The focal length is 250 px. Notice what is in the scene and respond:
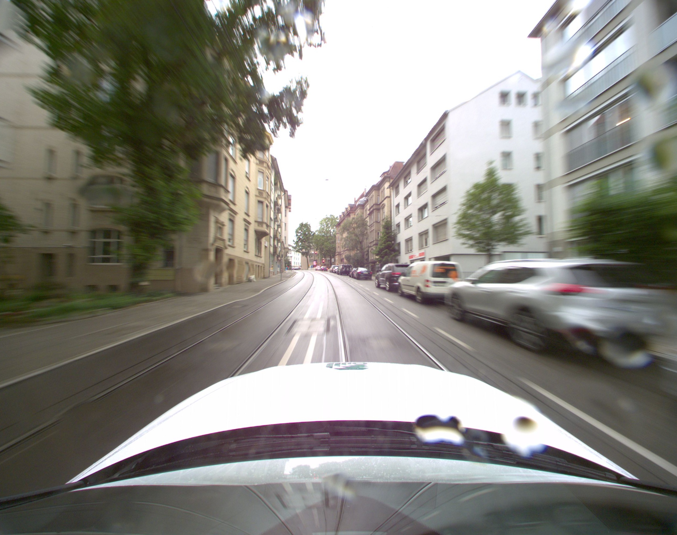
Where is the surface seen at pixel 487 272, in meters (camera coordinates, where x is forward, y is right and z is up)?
(6.43, 3.67, -0.17)

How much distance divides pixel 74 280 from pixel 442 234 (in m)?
27.5

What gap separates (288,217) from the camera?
63.7 meters

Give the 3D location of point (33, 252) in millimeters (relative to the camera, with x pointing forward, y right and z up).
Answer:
(15772, -19293, 833)

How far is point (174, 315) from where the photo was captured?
337 inches

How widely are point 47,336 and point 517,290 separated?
1073 cm

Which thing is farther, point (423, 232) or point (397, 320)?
point (423, 232)

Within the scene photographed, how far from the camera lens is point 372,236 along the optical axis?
48.4 m

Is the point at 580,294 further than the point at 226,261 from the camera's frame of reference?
No

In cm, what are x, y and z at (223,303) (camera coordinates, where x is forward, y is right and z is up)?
(1185, -558, -175)

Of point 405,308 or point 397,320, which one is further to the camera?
point 405,308

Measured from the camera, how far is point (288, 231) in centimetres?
6348

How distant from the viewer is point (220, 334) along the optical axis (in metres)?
6.33

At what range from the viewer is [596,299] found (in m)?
3.95

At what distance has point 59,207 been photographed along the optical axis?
16115 mm

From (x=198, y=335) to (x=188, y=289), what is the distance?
11998 mm

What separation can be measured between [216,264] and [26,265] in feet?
35.5

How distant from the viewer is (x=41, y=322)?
24.8ft

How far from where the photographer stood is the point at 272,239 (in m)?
37.9

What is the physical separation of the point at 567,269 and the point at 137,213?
47.3 feet

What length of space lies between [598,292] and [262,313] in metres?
8.58

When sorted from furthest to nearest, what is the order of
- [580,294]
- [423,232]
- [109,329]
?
[423,232]
[109,329]
[580,294]

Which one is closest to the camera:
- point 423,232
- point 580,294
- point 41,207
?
point 580,294
